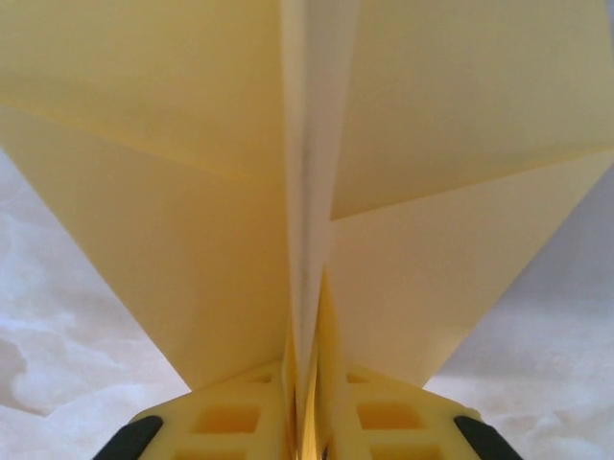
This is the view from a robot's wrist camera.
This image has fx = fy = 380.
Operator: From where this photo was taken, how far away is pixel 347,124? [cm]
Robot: about 8.0 centimeters
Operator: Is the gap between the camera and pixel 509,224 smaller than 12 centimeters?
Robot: yes
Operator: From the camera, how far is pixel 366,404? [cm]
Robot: about 7.1 centimeters
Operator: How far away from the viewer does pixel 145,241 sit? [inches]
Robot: about 3.5 inches
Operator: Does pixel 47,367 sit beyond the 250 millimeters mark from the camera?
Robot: no
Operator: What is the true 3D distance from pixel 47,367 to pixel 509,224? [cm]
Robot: about 12.4 centimeters
